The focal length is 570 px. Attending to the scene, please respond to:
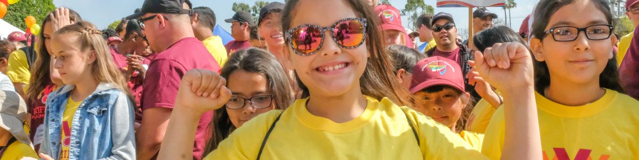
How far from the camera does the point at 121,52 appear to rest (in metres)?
6.46

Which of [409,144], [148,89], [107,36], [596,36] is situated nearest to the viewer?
[409,144]

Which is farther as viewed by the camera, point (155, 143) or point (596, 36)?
point (155, 143)

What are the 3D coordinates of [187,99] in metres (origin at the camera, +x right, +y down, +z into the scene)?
(-0.51, 0.07, 2.20)

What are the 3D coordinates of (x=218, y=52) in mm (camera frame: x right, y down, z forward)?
(-986, -272, 5570)

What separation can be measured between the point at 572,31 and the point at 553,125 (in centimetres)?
41

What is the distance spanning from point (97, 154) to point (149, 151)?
305mm

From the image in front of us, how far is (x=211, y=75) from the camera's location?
2229 mm

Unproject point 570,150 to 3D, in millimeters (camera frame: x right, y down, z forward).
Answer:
(1049, 293, 2398)

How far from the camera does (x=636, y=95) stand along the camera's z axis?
288 centimetres

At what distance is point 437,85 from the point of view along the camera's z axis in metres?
3.48

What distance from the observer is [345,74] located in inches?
84.1

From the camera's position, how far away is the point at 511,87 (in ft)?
6.45

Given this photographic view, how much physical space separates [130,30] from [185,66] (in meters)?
3.12

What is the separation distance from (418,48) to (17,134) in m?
5.56

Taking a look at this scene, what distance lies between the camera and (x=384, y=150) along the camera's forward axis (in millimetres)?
2029

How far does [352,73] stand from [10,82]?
4704mm

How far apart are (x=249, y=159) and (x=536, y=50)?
145 centimetres

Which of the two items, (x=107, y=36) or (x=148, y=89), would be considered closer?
(x=148, y=89)

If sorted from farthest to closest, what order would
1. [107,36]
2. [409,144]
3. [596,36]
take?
1. [107,36]
2. [596,36]
3. [409,144]

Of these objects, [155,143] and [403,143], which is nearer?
[403,143]

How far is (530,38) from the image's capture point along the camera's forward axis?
272 cm

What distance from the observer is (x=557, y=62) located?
8.27 feet
